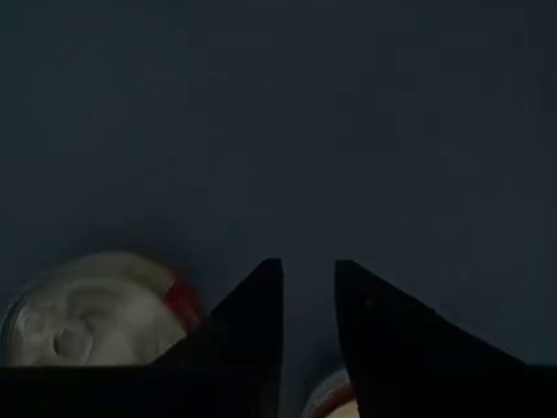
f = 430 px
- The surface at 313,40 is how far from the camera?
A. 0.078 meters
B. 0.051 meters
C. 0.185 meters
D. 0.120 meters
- C
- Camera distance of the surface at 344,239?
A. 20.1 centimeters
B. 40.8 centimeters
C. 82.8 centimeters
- A
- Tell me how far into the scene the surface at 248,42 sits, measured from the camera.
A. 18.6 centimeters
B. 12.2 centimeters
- A
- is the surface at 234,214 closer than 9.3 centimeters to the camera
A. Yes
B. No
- B
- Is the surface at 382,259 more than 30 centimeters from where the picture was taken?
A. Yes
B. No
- B
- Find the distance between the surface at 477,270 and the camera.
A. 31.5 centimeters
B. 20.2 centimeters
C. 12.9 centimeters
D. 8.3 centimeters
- B
